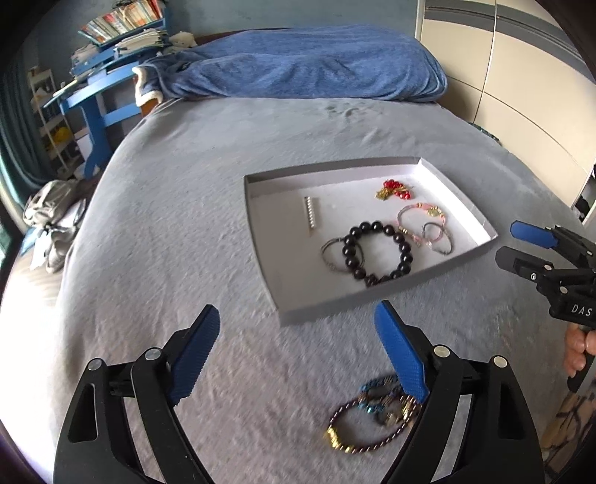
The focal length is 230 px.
The range from the camera to the point at <346, 93> is 76.8 centimeters.
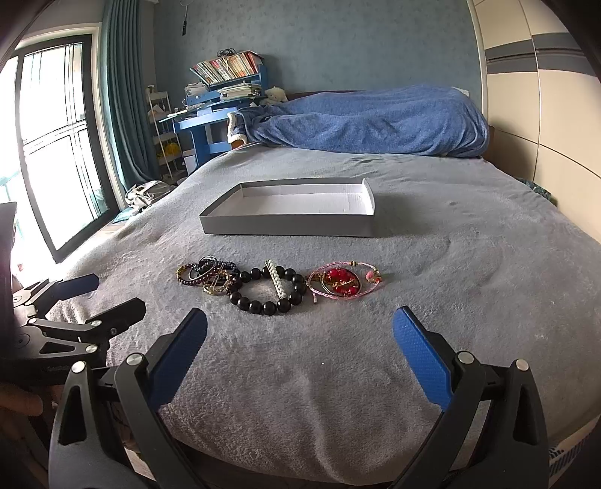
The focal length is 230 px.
The range from the camera to the point at <282, 51> is 141.3 centimeters.
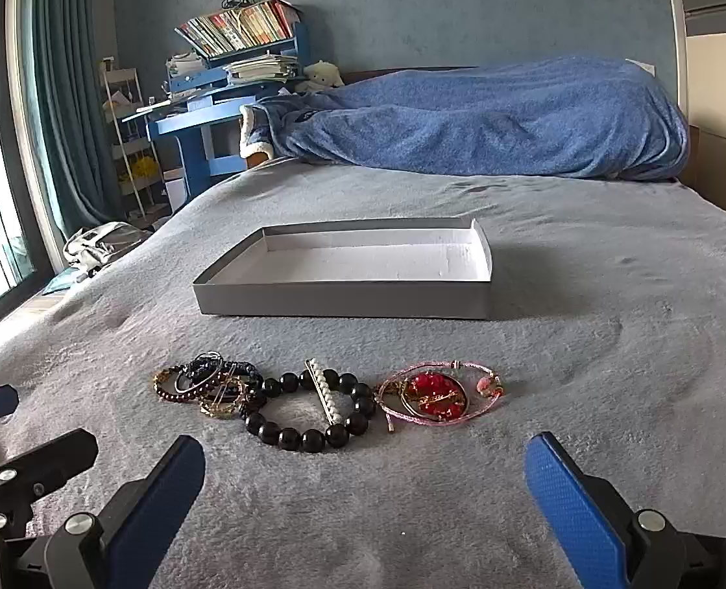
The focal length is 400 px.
The range from the camera to the point at <321, 11> is 161.6 centimeters.
